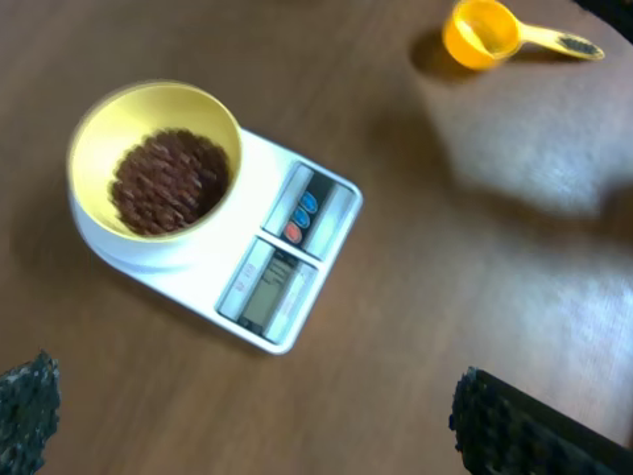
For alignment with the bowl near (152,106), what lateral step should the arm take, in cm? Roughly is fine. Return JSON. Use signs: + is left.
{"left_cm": 8}
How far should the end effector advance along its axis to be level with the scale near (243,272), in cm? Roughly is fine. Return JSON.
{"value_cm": 21}
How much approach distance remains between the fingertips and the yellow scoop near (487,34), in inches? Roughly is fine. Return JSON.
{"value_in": 15}
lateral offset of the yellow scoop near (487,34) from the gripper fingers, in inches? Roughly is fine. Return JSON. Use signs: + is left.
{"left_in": -8}
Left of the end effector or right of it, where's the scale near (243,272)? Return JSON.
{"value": "left"}
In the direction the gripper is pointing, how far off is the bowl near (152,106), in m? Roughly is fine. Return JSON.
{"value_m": 0.26}
